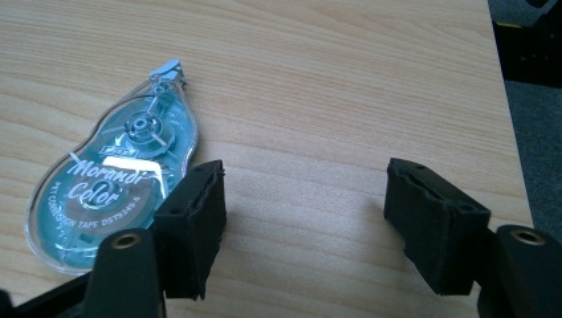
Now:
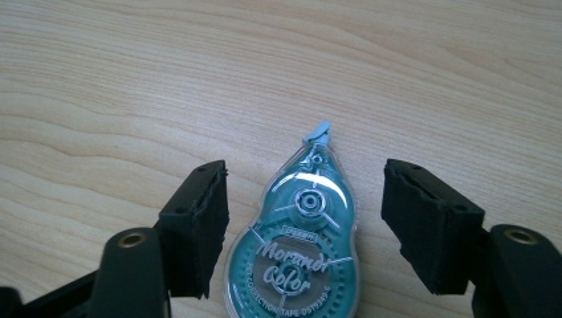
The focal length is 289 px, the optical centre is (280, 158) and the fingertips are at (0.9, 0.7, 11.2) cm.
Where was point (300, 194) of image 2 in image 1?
[131, 118]
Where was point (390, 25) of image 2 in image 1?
out of view
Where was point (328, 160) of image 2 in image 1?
[171, 92]
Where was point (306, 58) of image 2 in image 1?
[179, 19]
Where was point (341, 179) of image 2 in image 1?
[184, 110]
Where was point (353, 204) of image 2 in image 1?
[193, 131]
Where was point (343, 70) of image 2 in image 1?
[214, 27]
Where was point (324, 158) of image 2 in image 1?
[167, 89]
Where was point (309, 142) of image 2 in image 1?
[153, 76]
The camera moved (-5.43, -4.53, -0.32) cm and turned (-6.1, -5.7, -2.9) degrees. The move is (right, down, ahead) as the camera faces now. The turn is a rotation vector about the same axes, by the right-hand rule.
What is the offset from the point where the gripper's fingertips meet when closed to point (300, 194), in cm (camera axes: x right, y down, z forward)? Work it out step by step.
In image 1: (131, 118)
Lens distortion: small
Without the rotation = (131, 118) rotated by (6.1, 5.7, 2.9) degrees = (166, 82)
Parallax in x = 166 − 300 = -134 px
Pixels from centre = 166 − 280 = -114 px
Depth = (focal length × move right − pixels from centre × move ahead) ÷ parallax = (289 × (-5.43) − (-114) × (-0.32)) ÷ (-134) = (-1569.27 − 36.48) ÷ (-134) = -1605.75 ÷ (-134) = 12.0 cm
Right of the camera = (x − centre x) × depth ÷ focal length = (300 − 280) × 12.0 ÷ 289 = 0.8 cm
Down from the camera = (y − centre y) × depth ÷ focal length = (194 − 158) × 12.0 ÷ 289 = 1.5 cm
From the fingertips = (right, down, depth) − fingertips = (0.8, 1.5, 12.0) − (0.9, 0.7, 11.2) = (-0.1, 0.8, 0.8) cm
Would the fingertips close on that exact spot? maybe
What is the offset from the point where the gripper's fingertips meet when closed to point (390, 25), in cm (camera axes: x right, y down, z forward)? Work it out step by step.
In image 1: out of view, so can't triangulate
Estimated depth ≈ 17.7 cm
Right of the camera = (x − centre x) × depth ÷ focal length = (390 − 280) × 17.7 ÷ 289 = 6.7 cm
Down from the camera = (y − centre y) × depth ÷ focal length = (25 − 158) × 17.7 ÷ 289 = -8.1 cm
From the fingertips = (right, down, depth) − fingertips = (6.7, -8.1, 17.7) − (0.9, 0.7, 11.2) = (5.8, -8.8, 6.5) cm
Would the fingertips close on that exact spot? no
